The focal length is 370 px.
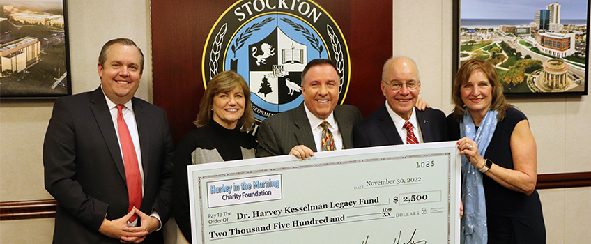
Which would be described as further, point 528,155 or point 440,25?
point 440,25

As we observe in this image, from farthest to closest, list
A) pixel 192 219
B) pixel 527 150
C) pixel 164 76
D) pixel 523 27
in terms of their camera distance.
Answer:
pixel 523 27
pixel 164 76
pixel 527 150
pixel 192 219

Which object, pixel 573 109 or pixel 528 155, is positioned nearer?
pixel 528 155

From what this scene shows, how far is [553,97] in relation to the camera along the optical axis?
284 cm

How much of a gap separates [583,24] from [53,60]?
363cm

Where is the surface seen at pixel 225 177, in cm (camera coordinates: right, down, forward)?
(-30, 24, 159)

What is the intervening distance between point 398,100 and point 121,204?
59.0 inches

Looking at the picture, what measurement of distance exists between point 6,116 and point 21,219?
2.05 feet

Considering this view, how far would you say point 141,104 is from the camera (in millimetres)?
2016

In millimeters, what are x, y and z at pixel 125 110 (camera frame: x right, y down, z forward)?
(-893, -61, 1968)

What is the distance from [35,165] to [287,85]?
1.61m

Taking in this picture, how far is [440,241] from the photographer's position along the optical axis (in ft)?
6.04

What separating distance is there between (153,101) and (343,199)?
133 cm

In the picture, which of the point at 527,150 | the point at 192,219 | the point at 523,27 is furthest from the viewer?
the point at 523,27

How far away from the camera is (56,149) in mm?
1781

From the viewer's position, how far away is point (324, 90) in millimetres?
1977

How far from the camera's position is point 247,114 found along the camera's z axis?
2156mm

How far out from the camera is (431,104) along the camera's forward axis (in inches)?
107

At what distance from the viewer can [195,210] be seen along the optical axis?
157cm

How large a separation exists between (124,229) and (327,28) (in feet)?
5.50

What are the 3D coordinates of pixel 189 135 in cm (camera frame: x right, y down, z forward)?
(-57, 7, 201)

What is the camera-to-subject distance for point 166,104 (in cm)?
230
